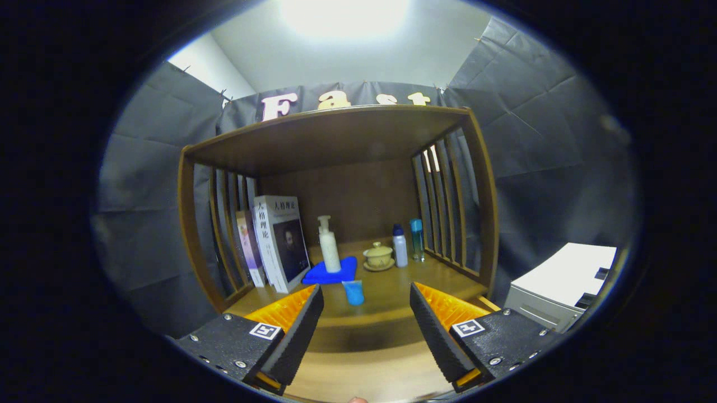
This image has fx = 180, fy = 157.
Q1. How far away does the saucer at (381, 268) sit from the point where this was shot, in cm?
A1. ~45 centimeters.

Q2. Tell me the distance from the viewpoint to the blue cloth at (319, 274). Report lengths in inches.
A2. ~17 inches.

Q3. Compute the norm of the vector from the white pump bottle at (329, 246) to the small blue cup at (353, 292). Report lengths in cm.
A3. ~19 centimeters.

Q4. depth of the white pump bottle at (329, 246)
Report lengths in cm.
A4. ~47 centimeters.

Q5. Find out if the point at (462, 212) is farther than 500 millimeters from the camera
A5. No.

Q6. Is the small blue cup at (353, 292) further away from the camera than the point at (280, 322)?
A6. Yes.

